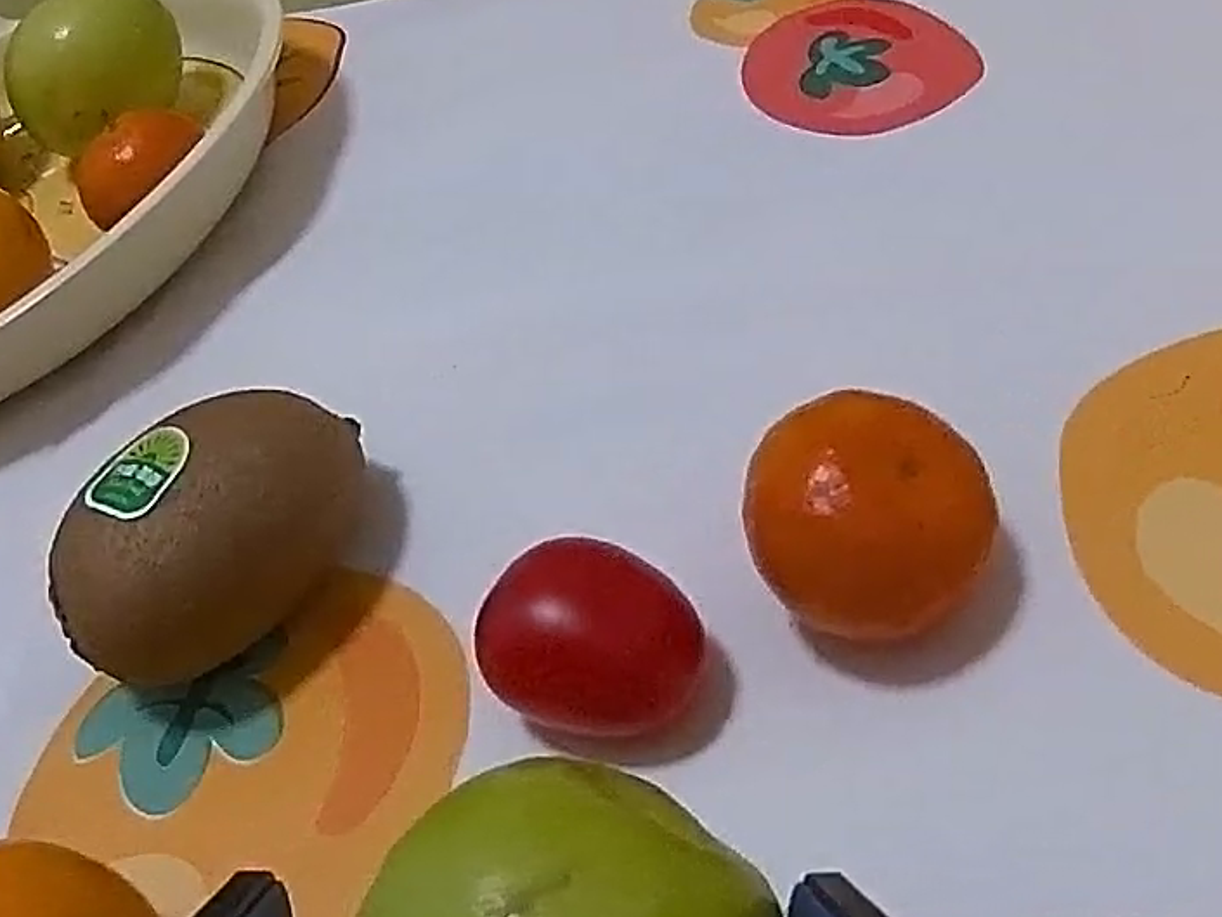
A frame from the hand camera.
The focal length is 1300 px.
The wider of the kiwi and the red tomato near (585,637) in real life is the kiwi.
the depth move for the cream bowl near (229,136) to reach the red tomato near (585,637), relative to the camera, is closer
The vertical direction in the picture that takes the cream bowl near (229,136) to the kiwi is down.
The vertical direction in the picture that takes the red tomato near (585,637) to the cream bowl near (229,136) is up.
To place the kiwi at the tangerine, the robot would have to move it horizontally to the right in the image.
